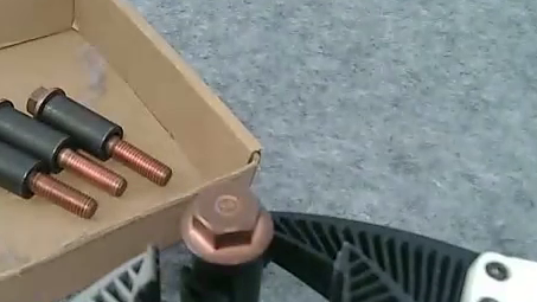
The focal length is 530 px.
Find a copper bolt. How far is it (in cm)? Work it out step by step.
Position in the image: (121, 149)
Endpoints: (108, 142), (169, 179)
Size in pixels = sqrt((169 - 108)^2 + (179 - 142)^2) = 71 px
True size: about 3.3 cm
Depth = focal length * true size / size in pixels = 530 * 3.3 / 71 = 24.6 cm
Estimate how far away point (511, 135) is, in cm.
30.9
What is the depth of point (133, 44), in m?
0.268
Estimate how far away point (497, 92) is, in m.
0.332
